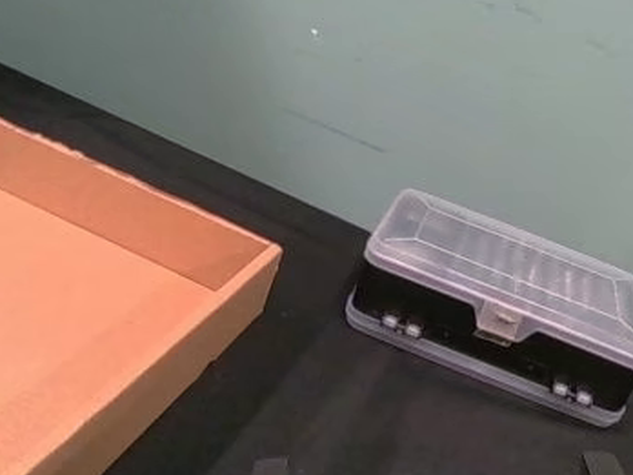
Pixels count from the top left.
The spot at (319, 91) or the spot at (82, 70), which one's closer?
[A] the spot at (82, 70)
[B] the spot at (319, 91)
[B] the spot at (319, 91)
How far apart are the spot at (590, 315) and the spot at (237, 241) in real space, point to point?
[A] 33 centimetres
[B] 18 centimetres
[B] 18 centimetres
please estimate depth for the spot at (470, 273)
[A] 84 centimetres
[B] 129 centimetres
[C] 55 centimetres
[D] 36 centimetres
[D] 36 centimetres
